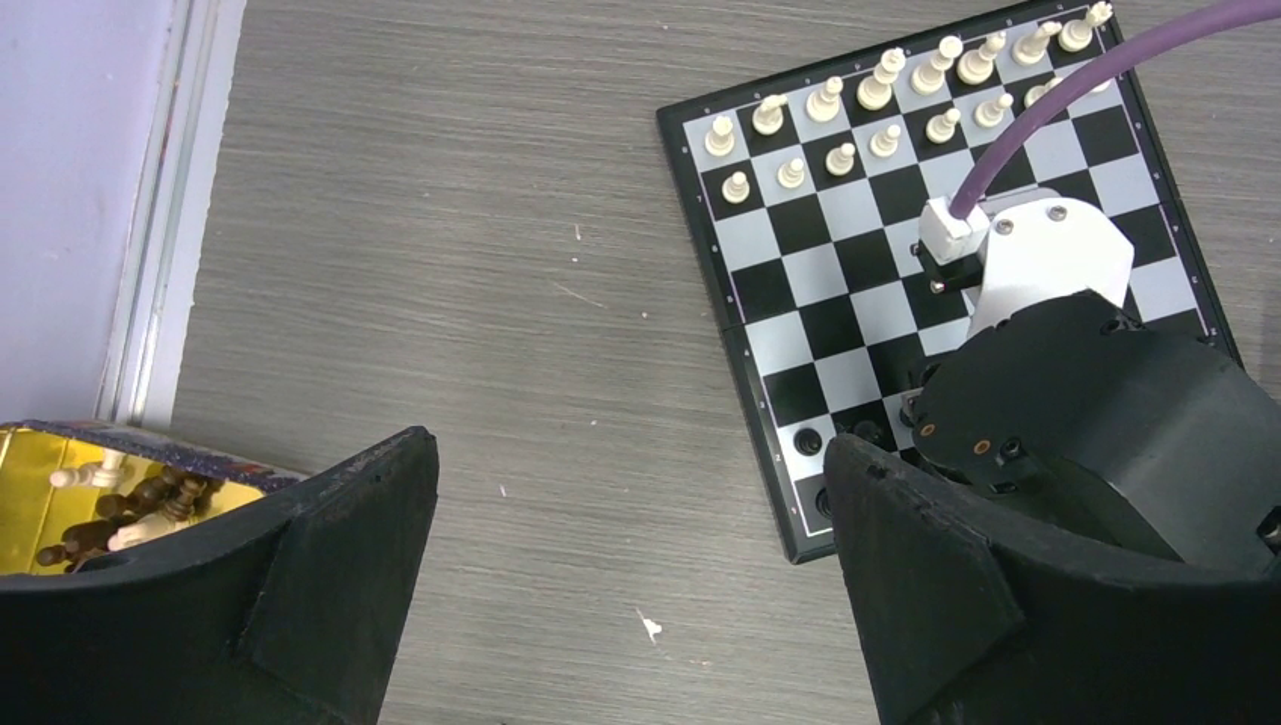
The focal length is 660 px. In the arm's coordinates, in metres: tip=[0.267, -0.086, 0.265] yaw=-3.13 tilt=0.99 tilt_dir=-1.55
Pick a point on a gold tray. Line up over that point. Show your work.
Gold tray: at (91, 506)
Going straight down, the gripper lands at: (642, 443)
Gap right in the picture ≈ -0.336 m
Gap up in the picture ≈ -0.038 m
Picture right, in the arm's axes = (cos(yaw), sin(yaw)) = (cos(-3.13), sin(-3.13)) = (-1.000, -0.012)
Picture up, in the arm's axes = (-sin(yaw), cos(yaw)) = (0.012, -1.000)
Move = gap right × picture right + gap up × picture up = -0.336 × (-1.000, -0.012) + (-0.038) × (0.012, -1.000) = (0.336, 0.042) m
New position = tip + move = (0.267, -0.086) + (0.336, 0.042) = (0.603, -0.044) m
Distance to move = √(0.336² + 0.042²) = 0.339 m
Lined up before moving (within 0.02 m)? 0.339 ≥ 0.02, so no
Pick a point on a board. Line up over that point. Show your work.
Board: at (816, 325)
Going straight down, the gripper lands at: (642, 443)
Gap right in the picture ≈ 0.103 m
Gap up in the picture ≈ 0.069 m
Picture right, in the arm's axes = (cos(yaw), sin(yaw)) = (cos(-3.13), sin(-3.13)) = (-1.000, -0.012)
Picture up, in the arm's axes = (-sin(yaw), cos(yaw)) = (0.012, -1.000)
Move = gap right × picture right + gap up × picture up = 0.103 × (-1.000, -0.012) + 0.069 × (0.012, -1.000) = (-0.102, -0.070) m
New position = tip + move = (0.267, -0.086) + (-0.102, -0.070) = (0.165, -0.156) m
Distance to move = √((-0.102)² + (-0.070)²) = 0.124 m
Lined up before moving (within 0.02 m)? 0.124 ≥ 0.02, so no
